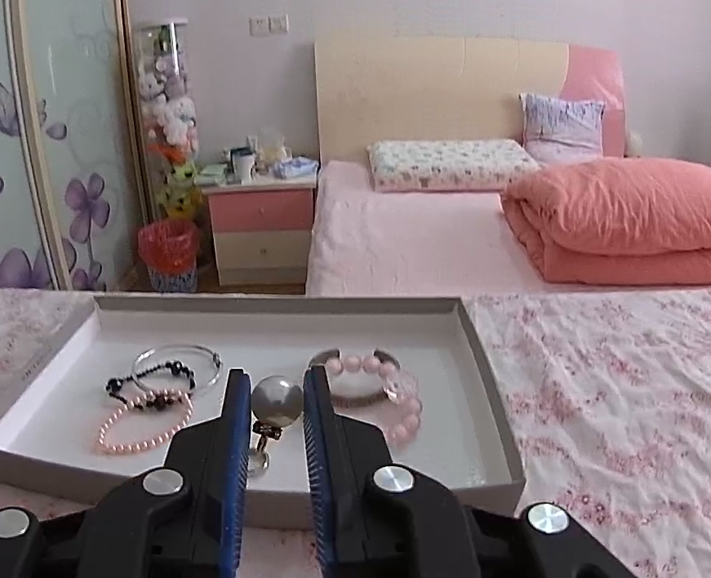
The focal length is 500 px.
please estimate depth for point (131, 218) 2.159 metres
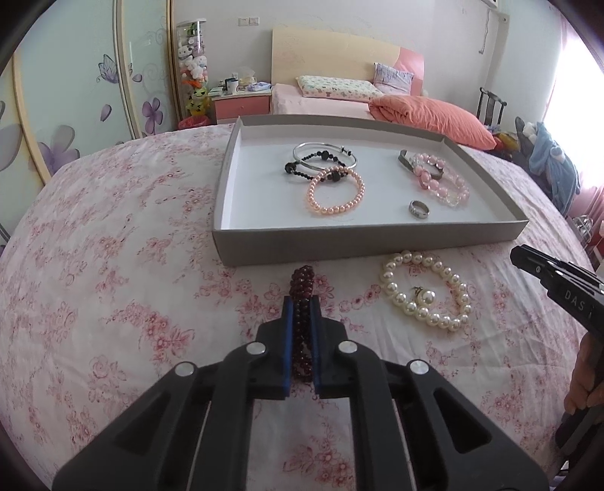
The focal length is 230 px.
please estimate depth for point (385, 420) 0.043 metres
